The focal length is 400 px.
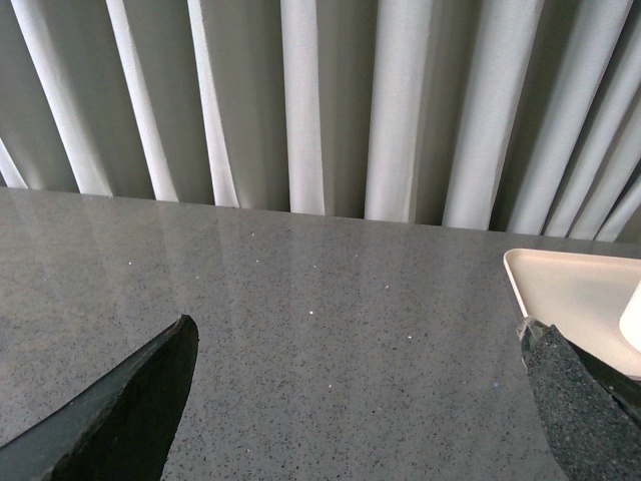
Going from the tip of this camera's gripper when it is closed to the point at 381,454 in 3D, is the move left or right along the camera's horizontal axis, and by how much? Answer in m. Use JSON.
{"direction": "right", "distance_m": 0.041}

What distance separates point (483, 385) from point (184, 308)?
13.44 inches

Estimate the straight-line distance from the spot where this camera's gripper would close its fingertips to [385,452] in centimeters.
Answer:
27.4

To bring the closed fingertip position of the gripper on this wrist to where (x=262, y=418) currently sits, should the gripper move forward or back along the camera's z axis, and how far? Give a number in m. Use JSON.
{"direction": "forward", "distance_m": 0.251}

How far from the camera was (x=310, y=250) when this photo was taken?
598 mm

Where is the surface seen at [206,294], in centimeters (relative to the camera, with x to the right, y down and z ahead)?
(-14.3, 6.1, 50.5)

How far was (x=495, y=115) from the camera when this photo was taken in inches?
21.45

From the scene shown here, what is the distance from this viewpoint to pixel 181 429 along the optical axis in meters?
0.343

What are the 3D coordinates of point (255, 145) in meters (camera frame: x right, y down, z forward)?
(-0.105, -0.165, 0.658)

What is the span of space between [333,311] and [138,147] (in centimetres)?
49.8

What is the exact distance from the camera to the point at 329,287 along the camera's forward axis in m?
0.518

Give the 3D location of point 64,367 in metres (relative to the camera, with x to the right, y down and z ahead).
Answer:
(-0.260, 0.123, 0.404)

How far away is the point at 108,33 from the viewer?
619 millimetres

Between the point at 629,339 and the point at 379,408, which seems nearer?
the point at 379,408

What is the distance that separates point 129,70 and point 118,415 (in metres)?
0.645

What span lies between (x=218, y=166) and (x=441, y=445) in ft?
1.717

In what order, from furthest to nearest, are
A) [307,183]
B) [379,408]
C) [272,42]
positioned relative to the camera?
[307,183]
[272,42]
[379,408]

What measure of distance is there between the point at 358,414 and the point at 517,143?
46.9cm

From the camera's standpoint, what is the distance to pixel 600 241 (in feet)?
2.058

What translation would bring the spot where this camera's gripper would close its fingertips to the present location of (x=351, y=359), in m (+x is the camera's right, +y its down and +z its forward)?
(0.023, 0.095, 0.311)

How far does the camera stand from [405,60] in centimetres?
53.0

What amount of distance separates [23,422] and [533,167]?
683 millimetres

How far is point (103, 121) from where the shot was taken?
2.268 feet

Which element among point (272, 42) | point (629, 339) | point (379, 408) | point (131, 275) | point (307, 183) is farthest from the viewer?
point (307, 183)

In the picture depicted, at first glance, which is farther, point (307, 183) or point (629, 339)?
point (307, 183)

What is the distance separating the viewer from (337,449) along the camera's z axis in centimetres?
32.9

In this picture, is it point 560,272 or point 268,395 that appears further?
point 560,272
